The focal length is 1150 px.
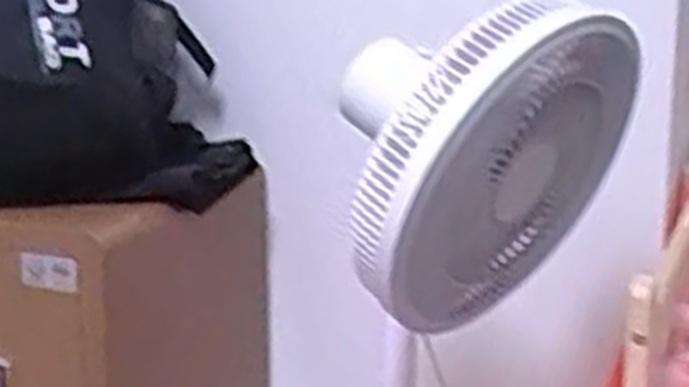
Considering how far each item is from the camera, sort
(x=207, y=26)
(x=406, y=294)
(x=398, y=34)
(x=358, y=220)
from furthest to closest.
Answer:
(x=207, y=26) → (x=358, y=220) → (x=406, y=294) → (x=398, y=34)

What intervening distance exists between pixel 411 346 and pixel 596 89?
42.6cm

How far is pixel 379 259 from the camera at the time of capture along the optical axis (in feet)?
3.69

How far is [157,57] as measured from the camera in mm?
1236

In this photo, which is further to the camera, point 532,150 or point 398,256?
point 398,256

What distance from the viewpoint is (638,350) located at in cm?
89.3

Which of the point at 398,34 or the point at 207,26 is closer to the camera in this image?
the point at 398,34

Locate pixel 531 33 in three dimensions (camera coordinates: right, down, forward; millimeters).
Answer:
(137, -118, 847)

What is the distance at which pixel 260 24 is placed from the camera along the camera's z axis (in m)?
1.16

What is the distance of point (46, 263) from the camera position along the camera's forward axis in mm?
1197

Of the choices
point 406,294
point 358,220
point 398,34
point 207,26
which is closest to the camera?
point 398,34

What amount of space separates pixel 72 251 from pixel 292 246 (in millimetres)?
277

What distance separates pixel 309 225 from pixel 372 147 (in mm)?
270

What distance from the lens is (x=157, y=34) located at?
1262 mm

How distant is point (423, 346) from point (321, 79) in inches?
13.00

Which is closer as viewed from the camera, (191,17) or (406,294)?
(406,294)

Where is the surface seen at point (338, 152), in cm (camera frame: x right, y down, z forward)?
(-0.6, -4.0, 111.7)

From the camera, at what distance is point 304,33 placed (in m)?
1.07

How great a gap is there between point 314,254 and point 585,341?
0.32m

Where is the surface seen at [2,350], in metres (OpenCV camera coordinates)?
(-0.370, 0.170, 1.243)

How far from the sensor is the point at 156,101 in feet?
3.91

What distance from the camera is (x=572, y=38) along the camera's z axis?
0.86m

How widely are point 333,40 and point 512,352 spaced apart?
414mm
